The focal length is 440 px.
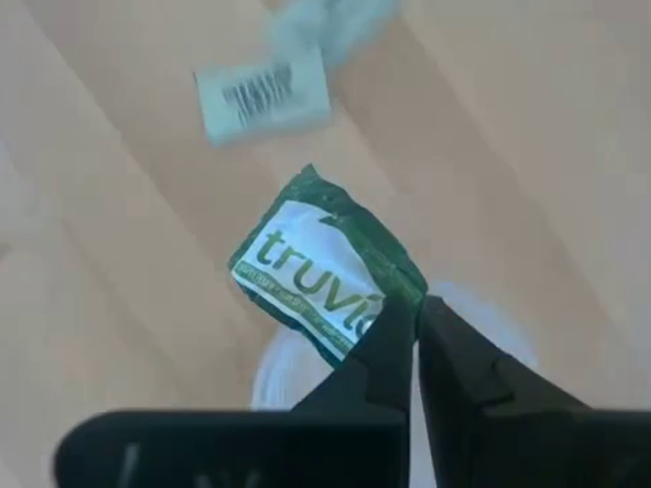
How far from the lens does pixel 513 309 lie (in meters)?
0.198

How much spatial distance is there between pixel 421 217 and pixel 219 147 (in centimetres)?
9.9

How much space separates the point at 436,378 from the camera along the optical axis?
0.076 m

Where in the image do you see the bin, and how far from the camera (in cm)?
(284, 373), 21.2 cm

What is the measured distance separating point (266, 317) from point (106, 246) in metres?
0.083

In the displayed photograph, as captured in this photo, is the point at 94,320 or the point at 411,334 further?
the point at 94,320

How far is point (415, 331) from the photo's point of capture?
0.084 metres

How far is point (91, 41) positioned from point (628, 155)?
0.253m

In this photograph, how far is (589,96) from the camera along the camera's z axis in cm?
18.8

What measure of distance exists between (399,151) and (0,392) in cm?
22.5

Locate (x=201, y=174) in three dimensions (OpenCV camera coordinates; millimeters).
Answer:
(-57, -33, 211)

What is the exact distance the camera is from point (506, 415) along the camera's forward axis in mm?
51

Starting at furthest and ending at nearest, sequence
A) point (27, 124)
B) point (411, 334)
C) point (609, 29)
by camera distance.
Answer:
1. point (27, 124)
2. point (609, 29)
3. point (411, 334)

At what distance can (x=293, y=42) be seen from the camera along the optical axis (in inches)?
7.96

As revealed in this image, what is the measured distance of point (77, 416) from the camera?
0.224m

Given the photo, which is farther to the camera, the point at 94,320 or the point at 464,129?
the point at 94,320

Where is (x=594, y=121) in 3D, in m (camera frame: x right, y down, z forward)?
(0.122, -0.056, 0.189)

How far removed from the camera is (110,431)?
3.5cm
